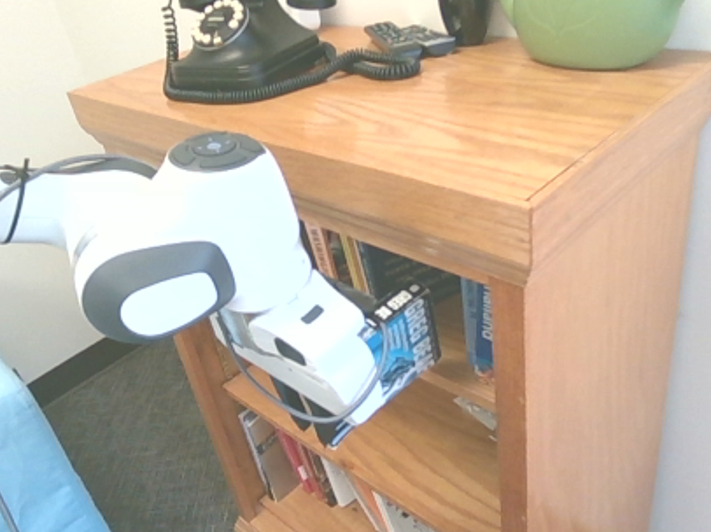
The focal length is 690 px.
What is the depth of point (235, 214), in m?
0.502
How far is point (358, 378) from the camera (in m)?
0.573
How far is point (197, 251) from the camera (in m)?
0.494
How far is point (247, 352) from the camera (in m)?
0.675
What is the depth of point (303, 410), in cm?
70.9
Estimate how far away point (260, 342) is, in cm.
57.5
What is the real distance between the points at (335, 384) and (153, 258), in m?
0.177
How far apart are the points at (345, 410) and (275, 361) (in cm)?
9.2
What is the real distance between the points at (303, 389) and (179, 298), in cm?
17.5
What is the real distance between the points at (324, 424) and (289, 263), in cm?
20.6
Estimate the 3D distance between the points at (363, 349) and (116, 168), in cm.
25.5
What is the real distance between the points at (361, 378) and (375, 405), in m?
0.036
